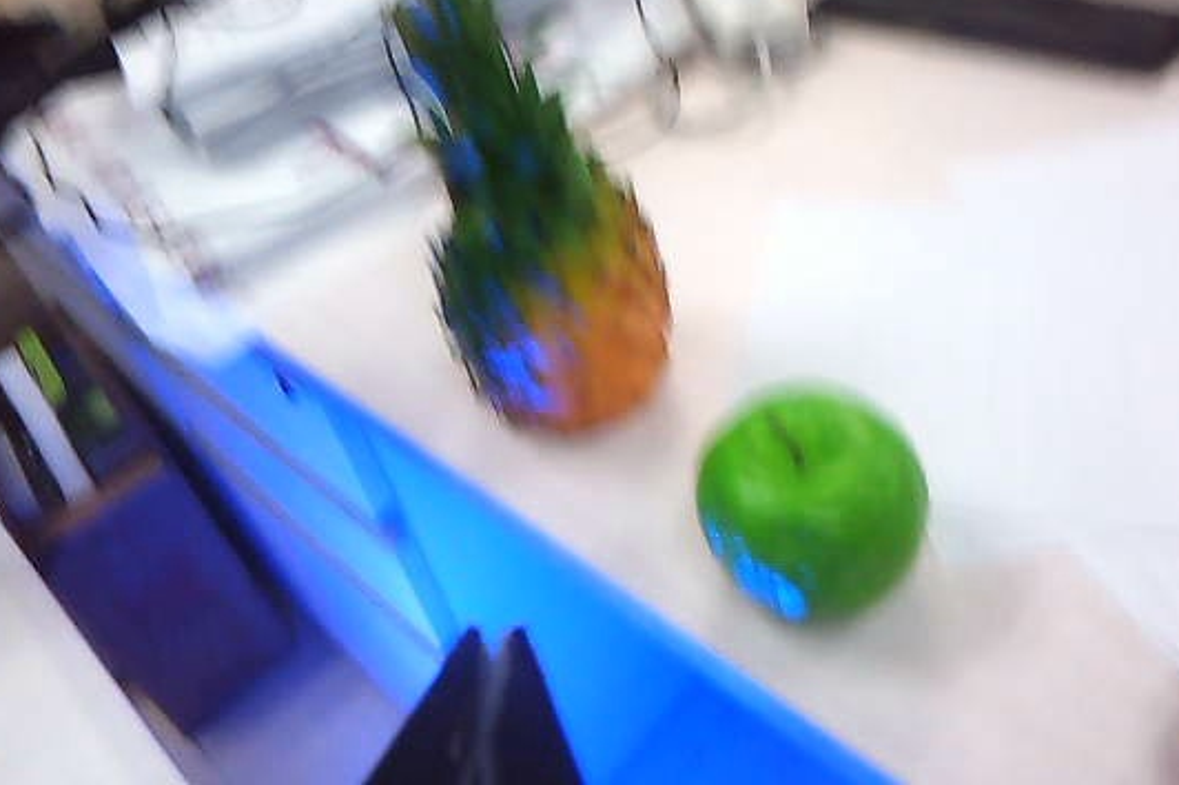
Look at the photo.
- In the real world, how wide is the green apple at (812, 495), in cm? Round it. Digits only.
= 8
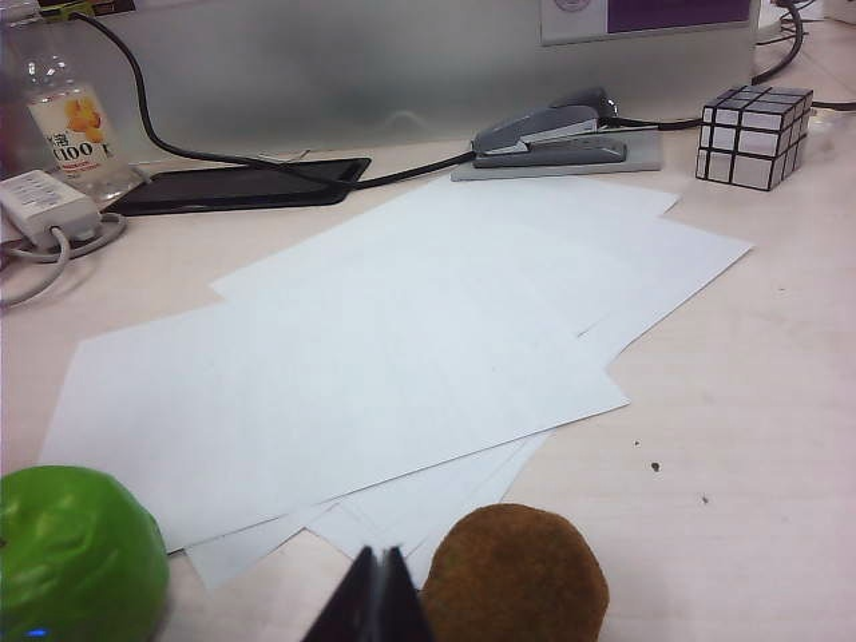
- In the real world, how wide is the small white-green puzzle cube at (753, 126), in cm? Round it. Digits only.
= 8
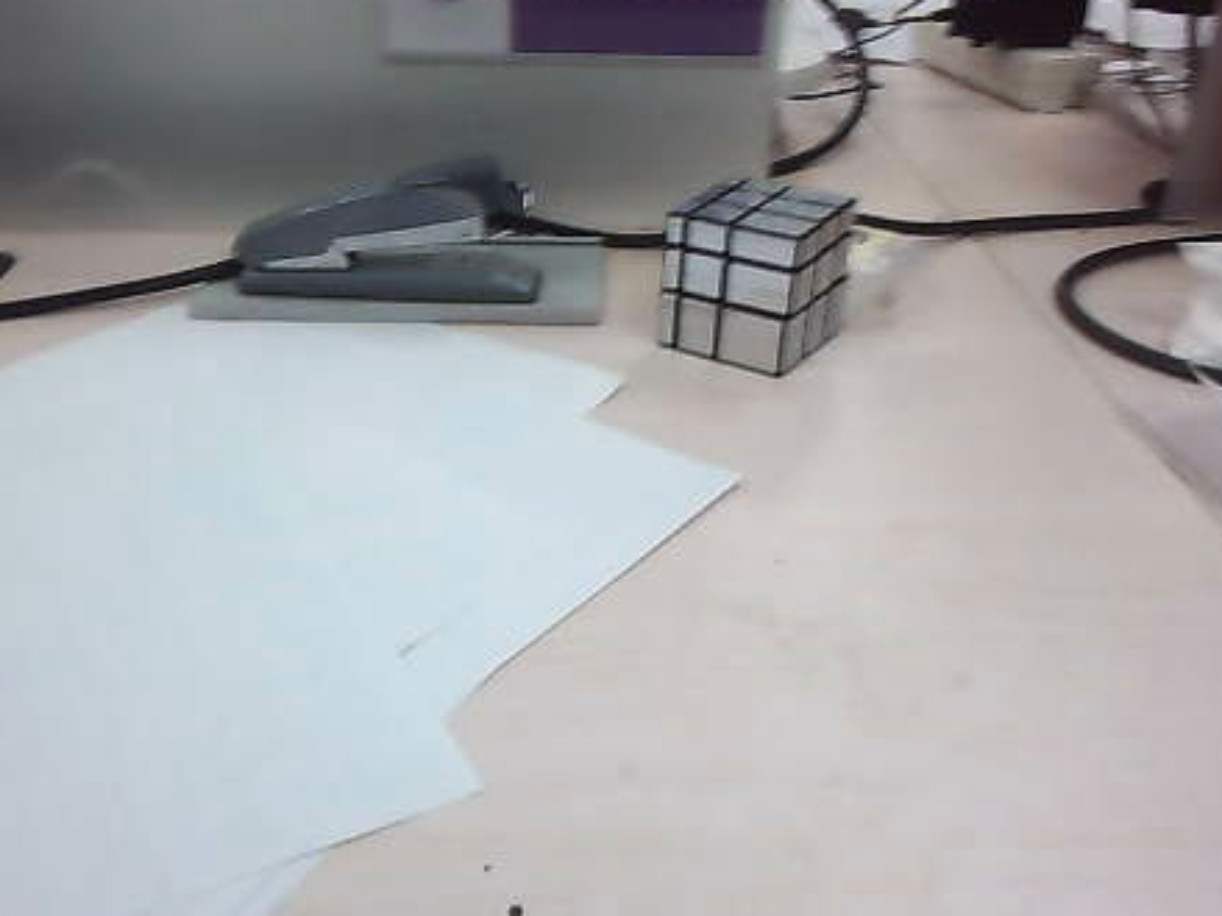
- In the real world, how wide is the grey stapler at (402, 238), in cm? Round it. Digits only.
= 5
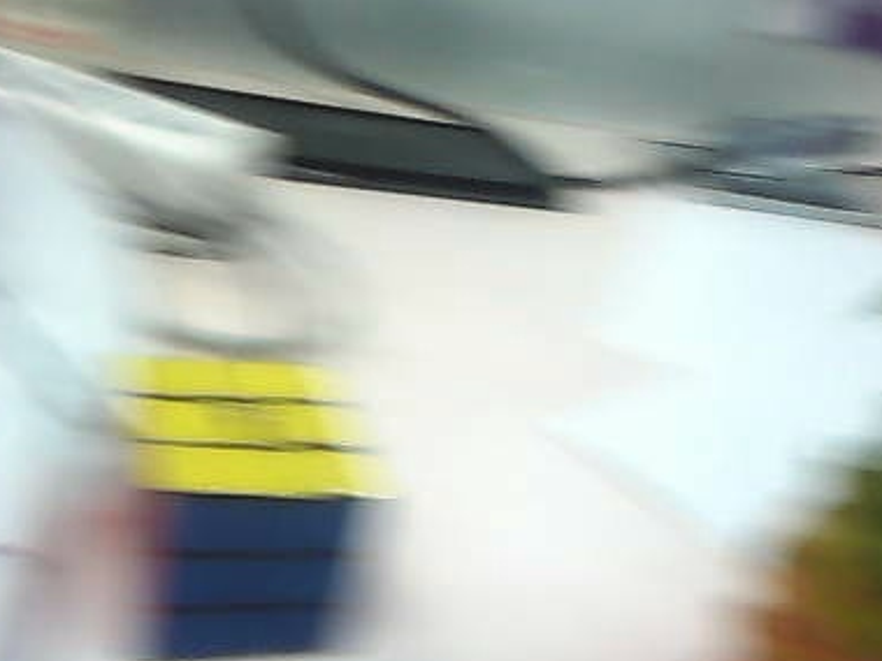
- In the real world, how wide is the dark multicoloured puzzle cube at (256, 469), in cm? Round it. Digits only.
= 5
